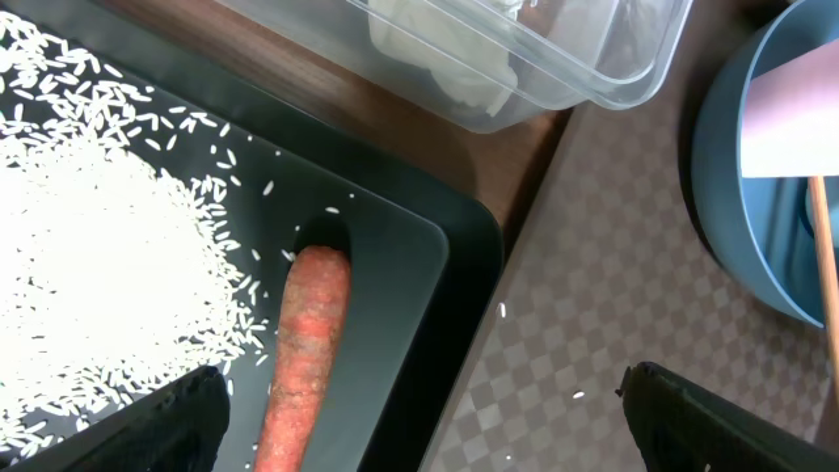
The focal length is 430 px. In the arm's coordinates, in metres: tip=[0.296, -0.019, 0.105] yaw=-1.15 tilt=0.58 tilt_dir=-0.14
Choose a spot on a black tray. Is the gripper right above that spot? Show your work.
Black tray: at (424, 231)
Where the gripper would land: (350, 320)
Error right in the picture ≈ 0.039 m
Error up in the picture ≈ 0.039 m
Picture right, in the arm's axes = (cos(yaw), sin(yaw)) = (cos(-1.15), sin(-1.15)) = (0.408, -0.913)
Picture up, in the arm's axes = (-sin(yaw), cos(yaw)) = (0.913, 0.408)
Move = error right × picture right + error up × picture up = 0.039 × (0.408, -0.913) + 0.039 × (0.913, 0.408) = (0.052, -0.020) m
Target = tip + move = (0.296, -0.019) + (0.052, -0.020) = (0.348, -0.039) m
Distance to move = √(0.052² + (-0.020)²) = 0.056 m
Lined up (within 0.02 m)? 0.056 ≥ 0.02, so no
